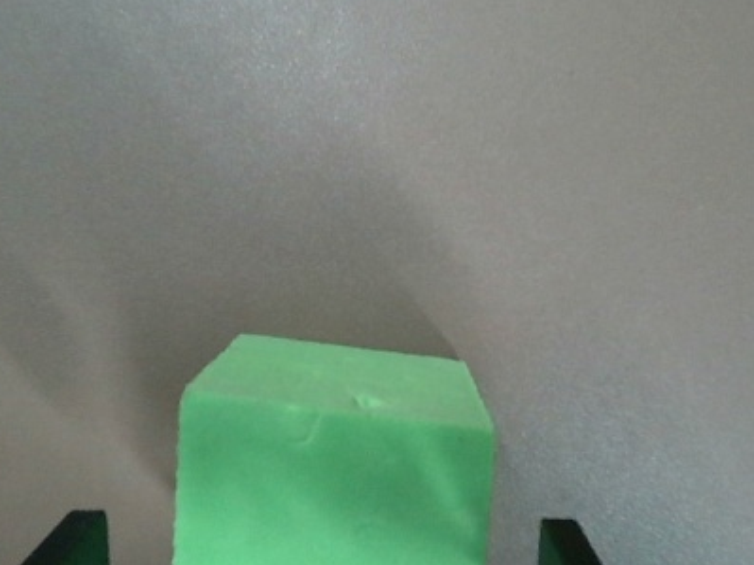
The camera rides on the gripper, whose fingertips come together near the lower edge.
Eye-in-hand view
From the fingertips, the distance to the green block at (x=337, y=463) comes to 39 millimeters.
